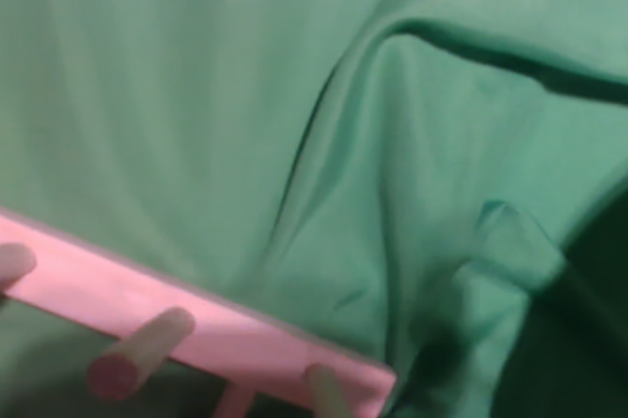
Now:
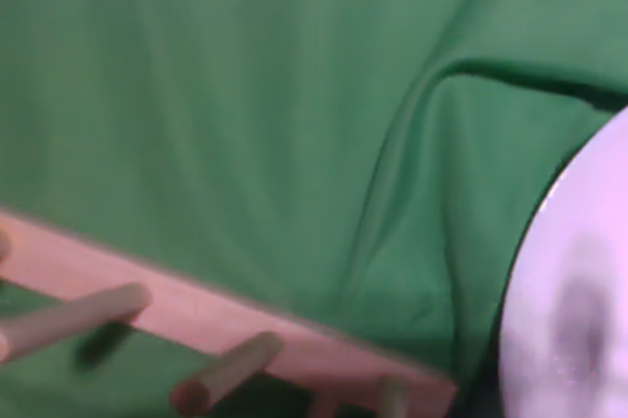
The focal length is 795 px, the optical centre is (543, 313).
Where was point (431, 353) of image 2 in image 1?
[360, 344]
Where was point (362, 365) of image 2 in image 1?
[286, 353]
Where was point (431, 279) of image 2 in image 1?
[365, 260]
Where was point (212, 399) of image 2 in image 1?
[139, 379]
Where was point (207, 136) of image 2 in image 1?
[110, 80]
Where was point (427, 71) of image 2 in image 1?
[373, 26]
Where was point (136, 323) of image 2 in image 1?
[14, 292]
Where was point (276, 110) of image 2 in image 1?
[195, 57]
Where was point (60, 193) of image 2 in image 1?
out of view
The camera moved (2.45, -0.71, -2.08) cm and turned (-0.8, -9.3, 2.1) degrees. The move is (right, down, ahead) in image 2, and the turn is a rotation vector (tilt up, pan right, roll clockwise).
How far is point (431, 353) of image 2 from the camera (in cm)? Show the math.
Match in image 1: (360, 344)
Lens distortion: small
Corrected for the turn = (360, 344) rotated by (0.8, 9.3, -2.1) degrees = (493, 336)
Shift in x = 493 - 431 = 62 px
Pixels from centre = 493 - 543 = -50 px
Depth = (focal length × move right - pixels from centre × move ahead) / shift = (795 × 2.45 - (-50) × (-2.08)) / 62 = (1947.75 - 104) / 62 = 1843.75 / 62 = 29.7 cm
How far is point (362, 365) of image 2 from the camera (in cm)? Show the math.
Match in image 1: (286, 353)
Lens distortion: small
Corrected for the turn = (286, 353) rotated by (0.8, 9.3, -2.1) degrees = (424, 347)
Shift in x = 424 - 362 = 62 px
Pixels from centre = 424 - 543 = -119 px
Depth = (focal length × move right - pixels from centre × move ahead) / shift = (795 × 2.45 - (-119) × (-2.08)) / 62 = (1947.75 - 247.52) / 62 = 1700.23 / 62 = 27.4 cm
